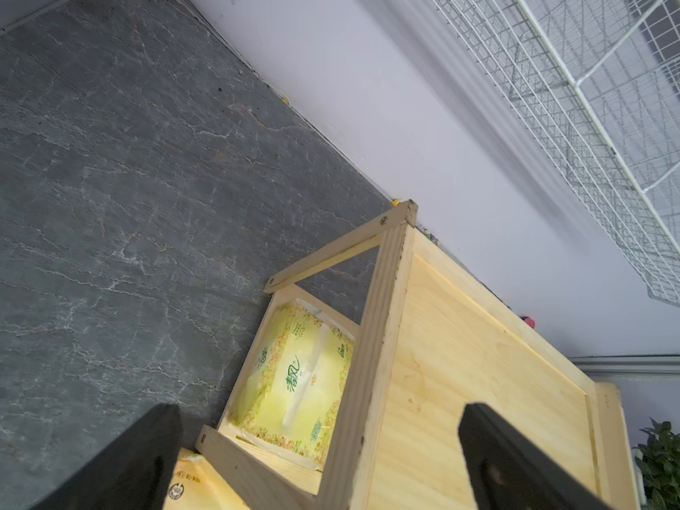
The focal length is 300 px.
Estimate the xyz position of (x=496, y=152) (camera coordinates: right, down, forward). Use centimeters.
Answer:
(23.5, -14.6, 47.4)

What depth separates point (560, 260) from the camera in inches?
23.54

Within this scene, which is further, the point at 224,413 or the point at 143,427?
the point at 224,413

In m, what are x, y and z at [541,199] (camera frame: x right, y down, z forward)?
(0.324, -0.085, 0.514)

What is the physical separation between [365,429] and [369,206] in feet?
1.368

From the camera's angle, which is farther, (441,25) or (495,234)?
(495,234)

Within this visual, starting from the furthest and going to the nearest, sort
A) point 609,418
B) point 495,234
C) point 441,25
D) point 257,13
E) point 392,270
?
point 495,234
point 257,13
point 441,25
point 609,418
point 392,270

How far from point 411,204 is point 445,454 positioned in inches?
5.61

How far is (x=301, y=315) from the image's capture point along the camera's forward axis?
31.8 cm

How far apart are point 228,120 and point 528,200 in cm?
48.7

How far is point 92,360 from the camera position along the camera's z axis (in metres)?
0.249

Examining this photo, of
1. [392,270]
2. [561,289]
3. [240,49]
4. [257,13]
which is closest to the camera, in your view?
[392,270]

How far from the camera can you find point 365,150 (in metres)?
0.518

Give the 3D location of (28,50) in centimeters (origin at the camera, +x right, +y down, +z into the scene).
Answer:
(-32.0, -19.7, 27.6)

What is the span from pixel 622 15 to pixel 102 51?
559 millimetres

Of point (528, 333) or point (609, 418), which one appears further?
point (609, 418)

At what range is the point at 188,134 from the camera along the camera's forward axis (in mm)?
356

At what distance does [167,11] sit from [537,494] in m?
0.552

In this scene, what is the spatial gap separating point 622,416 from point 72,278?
1.729 ft

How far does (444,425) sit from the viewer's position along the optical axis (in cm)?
18.9

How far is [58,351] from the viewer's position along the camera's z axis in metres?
0.237

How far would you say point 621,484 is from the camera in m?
0.280

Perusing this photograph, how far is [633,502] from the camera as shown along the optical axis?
273 millimetres
